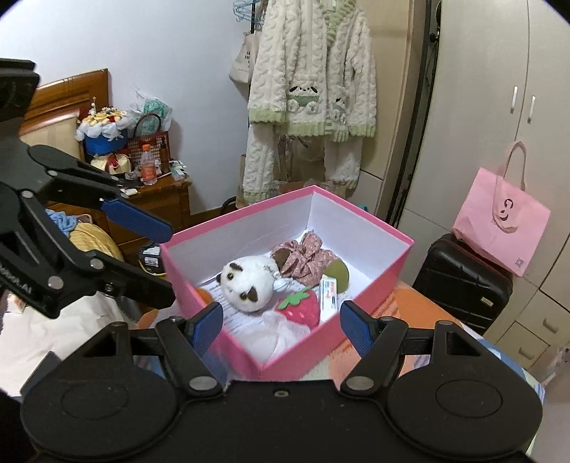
The white plush located at [246, 281] has a depth from the camera of 32.9 cm.
The distance between the camera and the cluttered wooden nightstand located at [160, 192] comes out to 101.4 cm.
In this image, the depth of the small white packet located at [328, 290] is roughly 35.1 cm.
The distance between the camera and the green ball located at [338, 274] comes out to 38.7 cm.
The distance between the lens and the floral pink cloth located at [306, 259] is 41.7 cm.
The small white packet located at [328, 290] lies at a distance from the strawberry plush located at [301, 306] of about 4.4 cm.
Of the fluffy robe located at [310, 89] and the strawberry plush located at [301, 306], the one nearer the lens is the strawberry plush.
